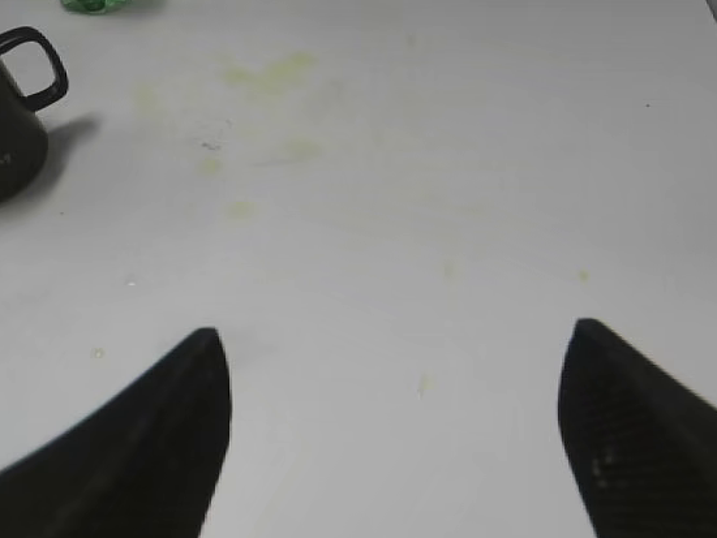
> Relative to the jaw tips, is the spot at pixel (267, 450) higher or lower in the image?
Lower.
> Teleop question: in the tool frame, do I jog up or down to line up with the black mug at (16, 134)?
down
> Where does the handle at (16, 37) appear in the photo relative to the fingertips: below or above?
Above.
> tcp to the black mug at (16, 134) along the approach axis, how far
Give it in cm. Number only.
28.8
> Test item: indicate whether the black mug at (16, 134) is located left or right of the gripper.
left
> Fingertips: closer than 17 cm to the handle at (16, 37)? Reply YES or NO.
NO.
